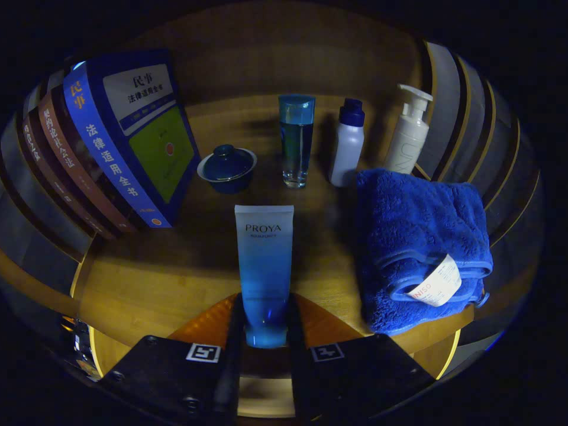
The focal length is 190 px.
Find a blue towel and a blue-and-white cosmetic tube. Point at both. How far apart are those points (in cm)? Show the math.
Blue towel: pixel (421, 218), depth ≈ 11.7 cm
Blue-and-white cosmetic tube: pixel (258, 264), depth ≈ 11.2 cm
Offset in the image plane ≈ 13.1 cm
Depth offset = 11.7 - 11.2 = 0.5 cm
Distance = √(offset in the image plane² + depth offset²) = √(13.1² + 0.5²) = 13.1 cm
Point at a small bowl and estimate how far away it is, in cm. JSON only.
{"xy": [227, 185], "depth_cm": 22.8}
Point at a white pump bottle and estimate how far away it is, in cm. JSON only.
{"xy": [411, 131], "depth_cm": 15.7}
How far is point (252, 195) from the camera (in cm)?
25.4
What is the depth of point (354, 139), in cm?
18.3
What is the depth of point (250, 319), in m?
0.12
